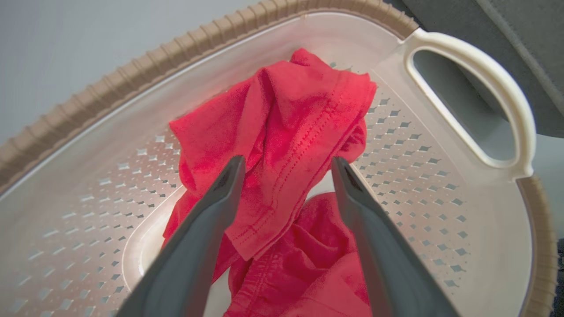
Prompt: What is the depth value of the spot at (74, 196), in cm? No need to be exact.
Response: roughly 10 cm

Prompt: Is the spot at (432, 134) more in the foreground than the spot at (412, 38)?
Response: no

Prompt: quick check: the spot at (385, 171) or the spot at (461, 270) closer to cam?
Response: the spot at (461, 270)

